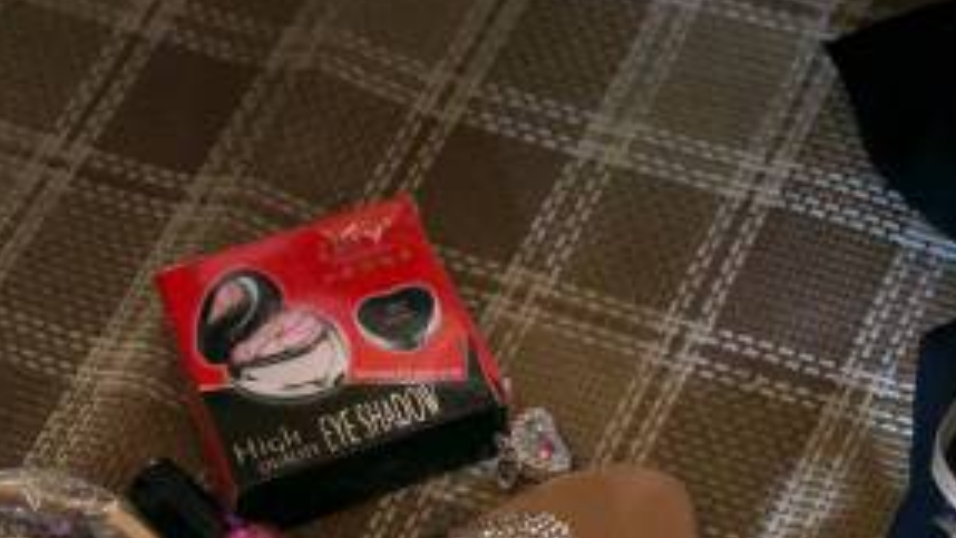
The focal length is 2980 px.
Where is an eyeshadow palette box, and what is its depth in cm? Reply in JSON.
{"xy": [332, 362], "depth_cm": 91.3}
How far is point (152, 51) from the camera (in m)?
1.000
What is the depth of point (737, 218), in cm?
95.9
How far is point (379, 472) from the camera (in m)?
0.916
